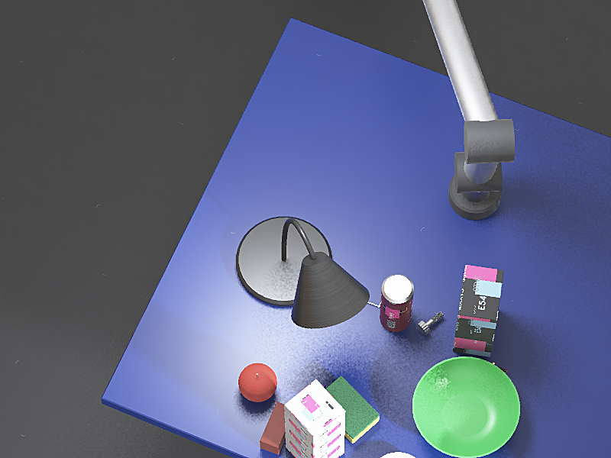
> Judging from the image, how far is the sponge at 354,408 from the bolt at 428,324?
Roughly 0.20 m.
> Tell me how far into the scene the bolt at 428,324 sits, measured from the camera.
Maybe 3.85 m.
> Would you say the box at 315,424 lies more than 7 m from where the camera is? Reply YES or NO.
NO
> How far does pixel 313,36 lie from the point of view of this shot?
Approximately 4.09 m.
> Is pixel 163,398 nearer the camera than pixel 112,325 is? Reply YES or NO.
YES
